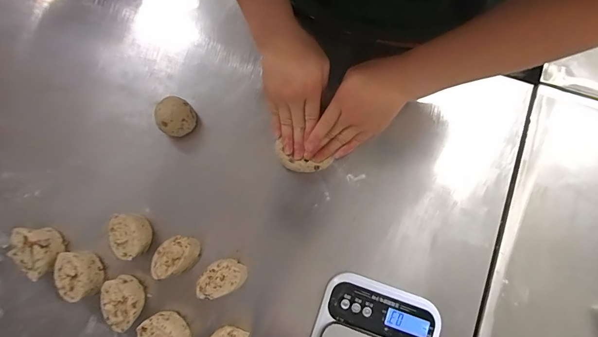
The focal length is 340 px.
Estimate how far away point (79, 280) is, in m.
0.417
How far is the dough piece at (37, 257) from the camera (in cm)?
43.9
